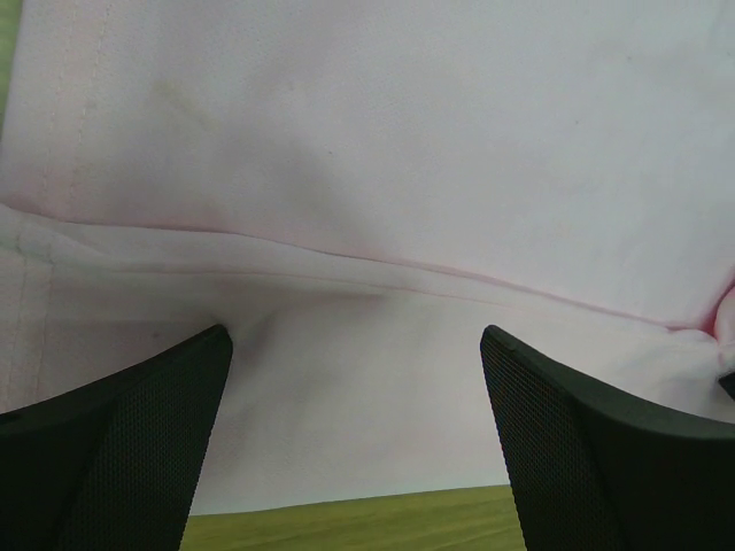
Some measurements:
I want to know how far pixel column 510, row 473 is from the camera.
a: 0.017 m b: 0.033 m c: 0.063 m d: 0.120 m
d
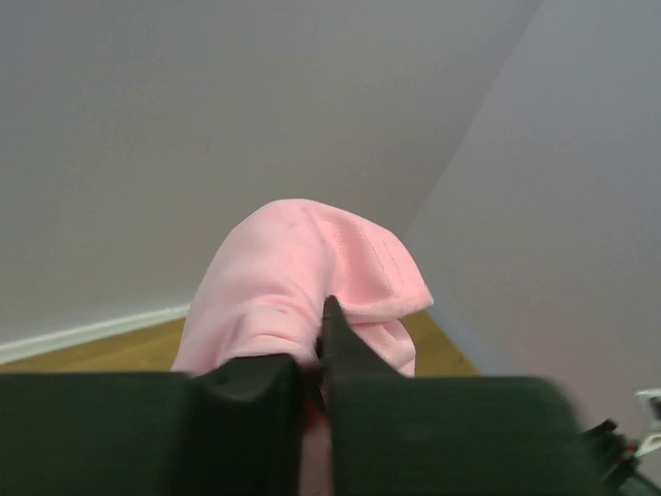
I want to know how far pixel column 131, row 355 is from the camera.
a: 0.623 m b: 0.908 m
a
